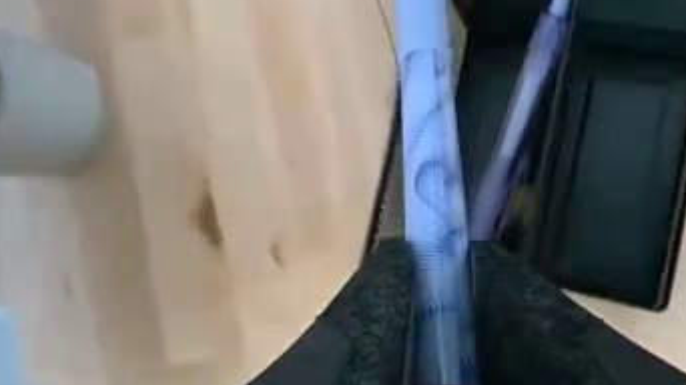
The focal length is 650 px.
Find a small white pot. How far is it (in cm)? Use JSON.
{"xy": [43, 131], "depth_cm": 32.9}
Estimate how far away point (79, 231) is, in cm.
36.8
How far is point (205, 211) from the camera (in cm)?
34.6
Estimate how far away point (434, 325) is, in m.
0.091
